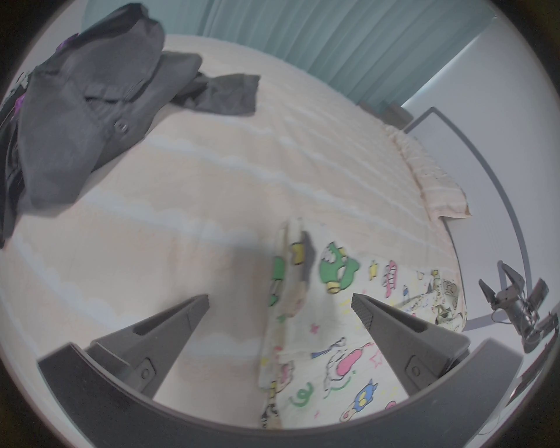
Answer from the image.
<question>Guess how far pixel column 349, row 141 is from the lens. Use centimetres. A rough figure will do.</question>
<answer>32 cm.</answer>
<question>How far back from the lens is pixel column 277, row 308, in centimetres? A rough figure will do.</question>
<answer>11 cm.</answer>
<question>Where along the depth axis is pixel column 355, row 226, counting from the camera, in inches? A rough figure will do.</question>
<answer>7 in.</answer>
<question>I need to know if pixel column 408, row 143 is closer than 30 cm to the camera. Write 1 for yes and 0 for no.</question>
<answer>0</answer>
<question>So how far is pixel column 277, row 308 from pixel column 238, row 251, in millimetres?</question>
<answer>52 mm.</answer>
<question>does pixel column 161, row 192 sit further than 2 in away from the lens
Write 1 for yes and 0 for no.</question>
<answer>1</answer>
